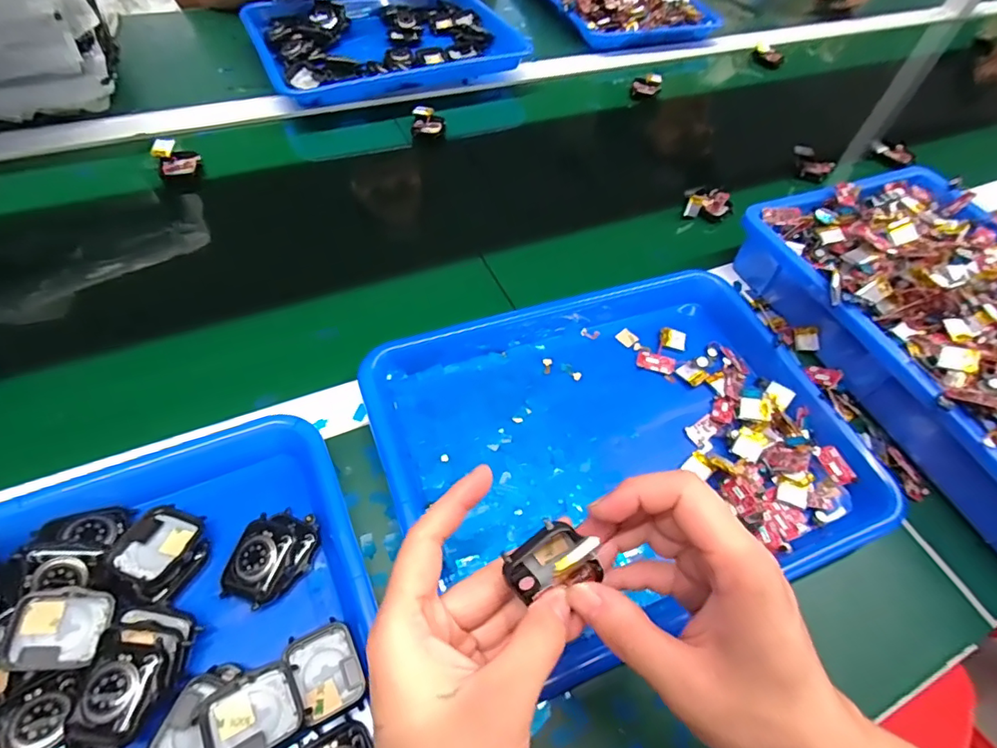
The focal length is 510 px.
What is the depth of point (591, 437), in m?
0.357
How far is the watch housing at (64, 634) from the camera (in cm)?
26.9
